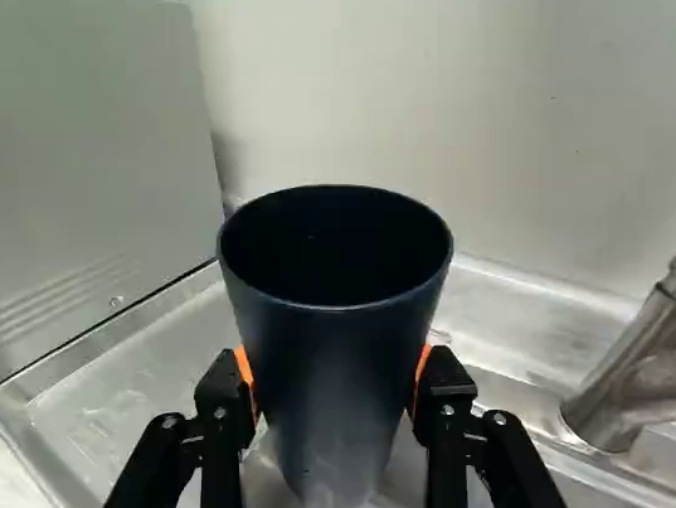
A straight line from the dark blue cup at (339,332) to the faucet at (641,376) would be 0.265 meters long.
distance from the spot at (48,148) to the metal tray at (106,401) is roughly 0.224 meters
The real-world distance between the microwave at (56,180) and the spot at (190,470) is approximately 0.278 meters.
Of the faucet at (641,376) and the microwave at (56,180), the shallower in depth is the faucet.
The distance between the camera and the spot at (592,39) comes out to 0.254 meters.
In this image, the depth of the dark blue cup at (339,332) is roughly 0.081 meters.
